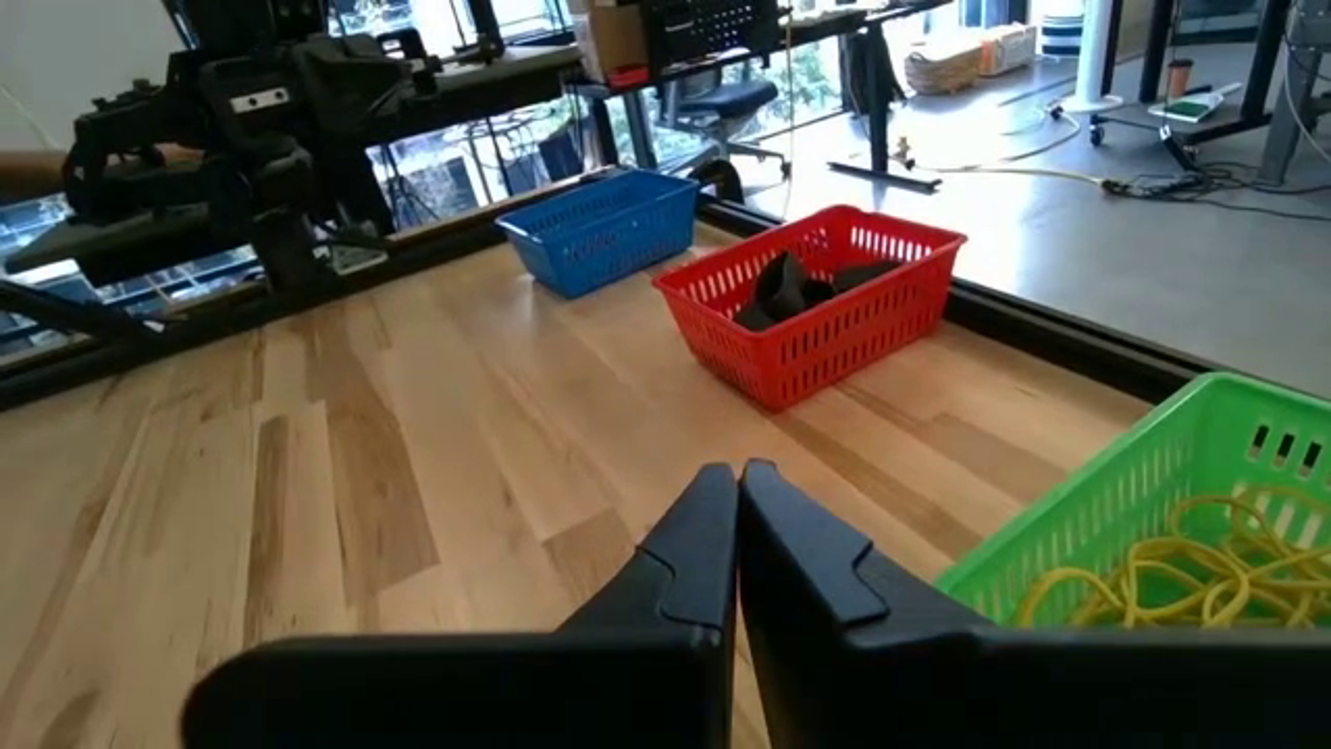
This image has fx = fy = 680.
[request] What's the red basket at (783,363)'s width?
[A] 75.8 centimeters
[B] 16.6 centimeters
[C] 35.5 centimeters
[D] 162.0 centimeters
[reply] B
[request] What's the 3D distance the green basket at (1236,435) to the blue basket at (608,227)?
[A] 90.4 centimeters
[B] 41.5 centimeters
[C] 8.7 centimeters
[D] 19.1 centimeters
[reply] B
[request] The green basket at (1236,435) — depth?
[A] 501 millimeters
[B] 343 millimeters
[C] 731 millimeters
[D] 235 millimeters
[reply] D
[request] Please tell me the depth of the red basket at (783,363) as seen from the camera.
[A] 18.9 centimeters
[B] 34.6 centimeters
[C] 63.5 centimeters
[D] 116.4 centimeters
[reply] B
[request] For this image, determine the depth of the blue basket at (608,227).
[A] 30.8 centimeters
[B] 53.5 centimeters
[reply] B
